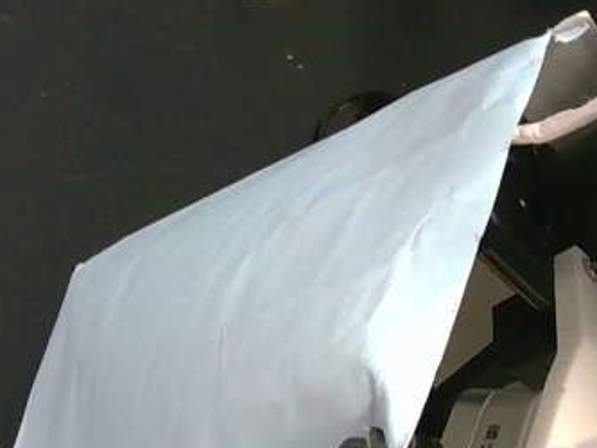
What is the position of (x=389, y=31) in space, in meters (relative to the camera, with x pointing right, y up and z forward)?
(0.073, 0.152, 0.552)

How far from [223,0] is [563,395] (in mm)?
537

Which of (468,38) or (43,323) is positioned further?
(468,38)

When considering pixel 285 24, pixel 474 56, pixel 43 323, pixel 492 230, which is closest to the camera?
pixel 492 230

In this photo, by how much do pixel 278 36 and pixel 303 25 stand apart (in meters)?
0.022

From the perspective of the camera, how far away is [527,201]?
0.531 ft

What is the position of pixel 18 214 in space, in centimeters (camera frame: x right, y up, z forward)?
(-19.5, 0.7, 52.2)

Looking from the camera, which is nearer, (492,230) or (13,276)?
(492,230)

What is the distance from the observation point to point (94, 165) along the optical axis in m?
0.533

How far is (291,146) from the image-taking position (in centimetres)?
51.0

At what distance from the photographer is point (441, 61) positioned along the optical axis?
527 mm

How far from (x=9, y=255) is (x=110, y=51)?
190mm

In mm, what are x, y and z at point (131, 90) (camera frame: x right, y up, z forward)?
(-127, 103, 566)

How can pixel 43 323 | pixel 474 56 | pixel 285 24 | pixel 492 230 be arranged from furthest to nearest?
pixel 285 24, pixel 474 56, pixel 43 323, pixel 492 230

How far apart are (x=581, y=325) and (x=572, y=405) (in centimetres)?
1.8

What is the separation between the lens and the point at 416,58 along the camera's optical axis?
0.533m

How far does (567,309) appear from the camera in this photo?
0.464ft

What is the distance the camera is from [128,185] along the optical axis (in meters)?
0.518

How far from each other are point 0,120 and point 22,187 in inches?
2.84

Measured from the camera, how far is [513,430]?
0.461 ft

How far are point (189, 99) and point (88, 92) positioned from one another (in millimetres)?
84

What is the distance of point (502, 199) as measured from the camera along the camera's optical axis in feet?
0.500

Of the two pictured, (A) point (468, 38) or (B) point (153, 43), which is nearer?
(A) point (468, 38)
